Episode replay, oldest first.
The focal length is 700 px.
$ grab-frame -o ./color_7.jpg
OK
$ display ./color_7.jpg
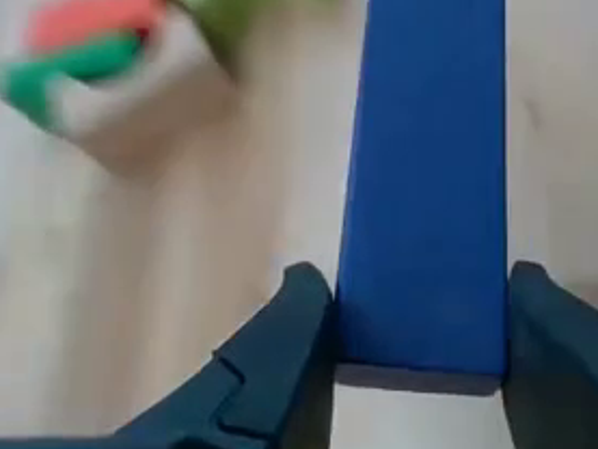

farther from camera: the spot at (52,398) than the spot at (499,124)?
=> Yes.
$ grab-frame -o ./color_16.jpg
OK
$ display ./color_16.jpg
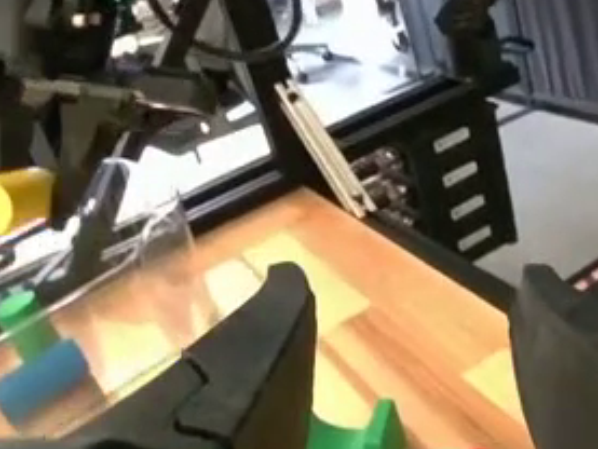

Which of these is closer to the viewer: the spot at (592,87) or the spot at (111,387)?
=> The spot at (111,387).
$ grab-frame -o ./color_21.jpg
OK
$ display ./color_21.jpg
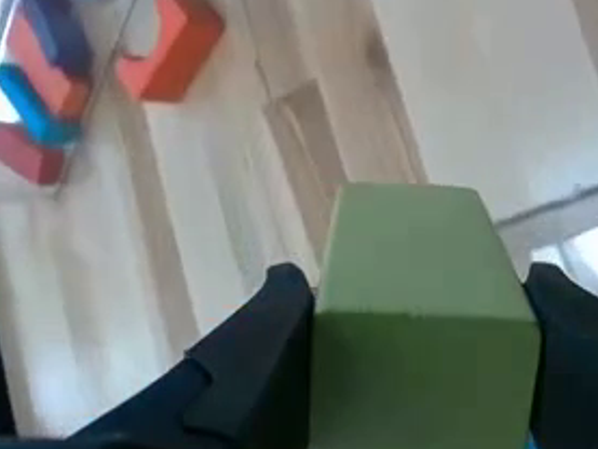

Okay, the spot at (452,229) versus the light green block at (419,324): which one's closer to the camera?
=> The light green block at (419,324).
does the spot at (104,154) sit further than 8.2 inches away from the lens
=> Yes.
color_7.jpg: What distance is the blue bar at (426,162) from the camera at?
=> Around 4.2 inches.
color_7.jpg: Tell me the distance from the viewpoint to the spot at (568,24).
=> Around 9.4 inches.
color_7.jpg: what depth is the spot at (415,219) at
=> Around 4.1 inches.
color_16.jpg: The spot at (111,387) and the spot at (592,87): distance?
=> Around 91.3 inches.
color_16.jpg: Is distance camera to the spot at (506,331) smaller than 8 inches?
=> No.
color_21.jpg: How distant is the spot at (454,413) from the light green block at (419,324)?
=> Around 0.5 inches.
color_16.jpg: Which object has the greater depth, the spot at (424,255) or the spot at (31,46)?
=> The spot at (424,255).
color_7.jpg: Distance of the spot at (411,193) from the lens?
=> Around 4.1 inches.
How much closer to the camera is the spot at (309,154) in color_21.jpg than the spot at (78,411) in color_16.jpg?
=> 4.9 inches.
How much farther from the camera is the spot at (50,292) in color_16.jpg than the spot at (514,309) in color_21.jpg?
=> 21.2 inches.
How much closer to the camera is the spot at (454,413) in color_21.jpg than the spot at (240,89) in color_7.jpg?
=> 7.4 inches.
